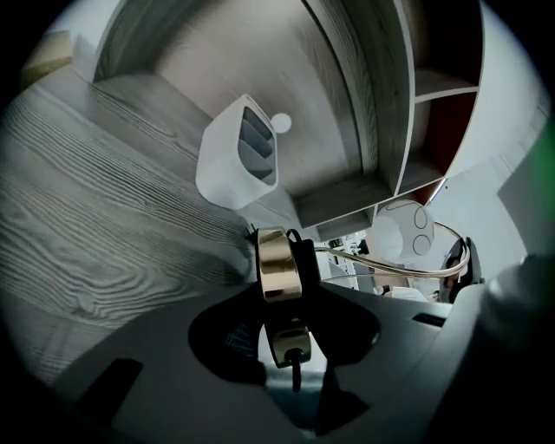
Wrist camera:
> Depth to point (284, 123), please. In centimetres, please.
about 26.7 cm
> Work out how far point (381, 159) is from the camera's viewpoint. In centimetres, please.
about 31.3 cm
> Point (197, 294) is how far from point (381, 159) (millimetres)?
about 516 mm
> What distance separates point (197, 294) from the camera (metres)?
about 0.120 m
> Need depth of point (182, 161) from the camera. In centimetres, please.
about 15.0 cm
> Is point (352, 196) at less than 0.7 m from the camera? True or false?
true
